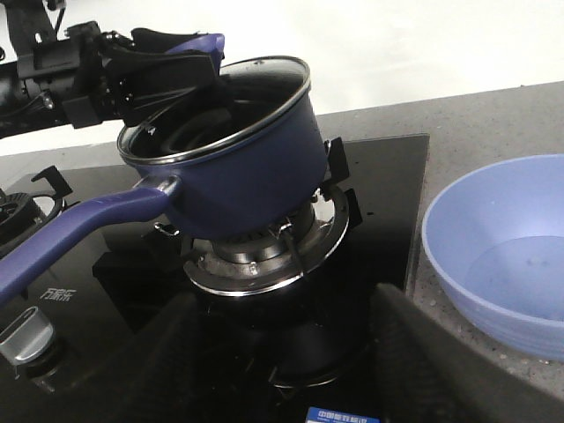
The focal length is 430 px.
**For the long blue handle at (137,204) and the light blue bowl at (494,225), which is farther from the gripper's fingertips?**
light blue bowl

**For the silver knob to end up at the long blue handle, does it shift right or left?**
right

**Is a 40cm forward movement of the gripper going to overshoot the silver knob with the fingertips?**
yes

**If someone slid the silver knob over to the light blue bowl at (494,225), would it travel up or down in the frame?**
up

